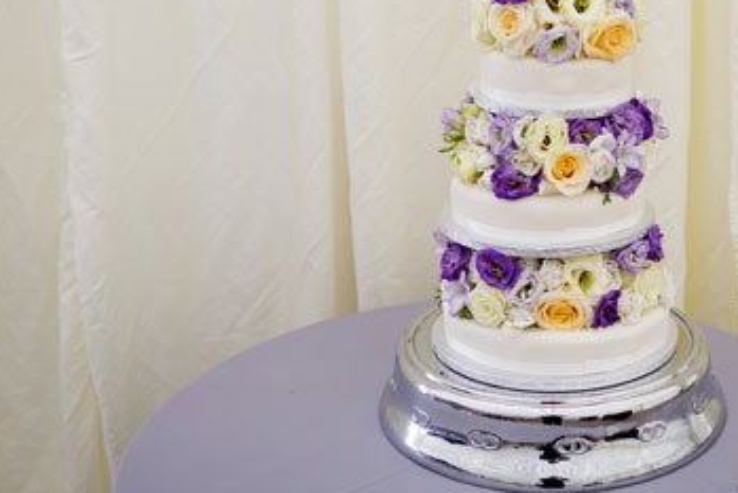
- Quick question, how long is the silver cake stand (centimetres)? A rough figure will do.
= 40
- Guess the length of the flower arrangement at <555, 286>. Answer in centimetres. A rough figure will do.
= 28
